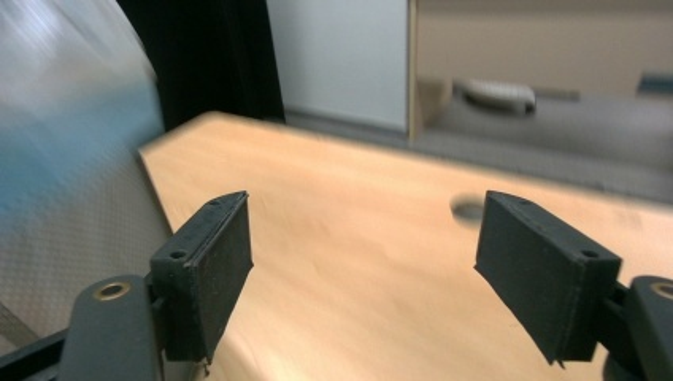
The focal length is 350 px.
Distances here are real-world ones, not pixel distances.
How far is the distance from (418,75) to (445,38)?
0.630 ft

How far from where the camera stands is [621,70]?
112.6cm

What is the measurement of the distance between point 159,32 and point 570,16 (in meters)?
1.509

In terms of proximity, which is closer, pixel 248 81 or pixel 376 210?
pixel 376 210

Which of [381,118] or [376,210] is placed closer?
[376,210]

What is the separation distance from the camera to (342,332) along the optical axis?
301mm

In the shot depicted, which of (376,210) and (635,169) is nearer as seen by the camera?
(376,210)

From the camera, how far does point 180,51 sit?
1483 mm

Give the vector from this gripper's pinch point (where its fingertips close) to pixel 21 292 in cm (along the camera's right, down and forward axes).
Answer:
(-15.3, 4.0, 4.4)

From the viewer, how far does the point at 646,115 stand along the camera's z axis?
167.9 centimetres

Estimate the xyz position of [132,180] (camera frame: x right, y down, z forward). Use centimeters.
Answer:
(-13.7, -0.7, 23.2)

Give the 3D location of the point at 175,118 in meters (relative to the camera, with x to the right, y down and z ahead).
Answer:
(-0.734, -0.329, 1.574)

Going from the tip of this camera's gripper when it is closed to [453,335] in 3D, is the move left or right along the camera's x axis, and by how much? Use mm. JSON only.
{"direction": "right", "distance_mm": 89}

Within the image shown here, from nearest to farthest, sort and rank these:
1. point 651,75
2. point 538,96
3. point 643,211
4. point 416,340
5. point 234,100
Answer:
point 416,340 → point 643,211 → point 651,75 → point 234,100 → point 538,96

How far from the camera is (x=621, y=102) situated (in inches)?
71.20

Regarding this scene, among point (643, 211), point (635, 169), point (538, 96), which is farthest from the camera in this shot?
point (538, 96)

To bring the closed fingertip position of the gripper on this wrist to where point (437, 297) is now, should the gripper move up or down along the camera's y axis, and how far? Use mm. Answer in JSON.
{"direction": "down", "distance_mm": 93}

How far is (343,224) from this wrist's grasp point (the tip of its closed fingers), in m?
0.303

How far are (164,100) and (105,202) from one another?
1491mm

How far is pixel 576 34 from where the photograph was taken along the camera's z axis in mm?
1129

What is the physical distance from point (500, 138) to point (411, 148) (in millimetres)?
425

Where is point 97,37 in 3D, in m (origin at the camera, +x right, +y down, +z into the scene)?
(-0.096, -0.062, 0.138)

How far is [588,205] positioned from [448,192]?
15.5cm

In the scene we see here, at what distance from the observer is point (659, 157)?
1.403 metres

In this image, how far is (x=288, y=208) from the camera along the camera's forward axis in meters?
0.449

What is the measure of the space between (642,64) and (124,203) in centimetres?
146.7

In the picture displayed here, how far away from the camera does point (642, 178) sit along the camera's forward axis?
4.318 ft
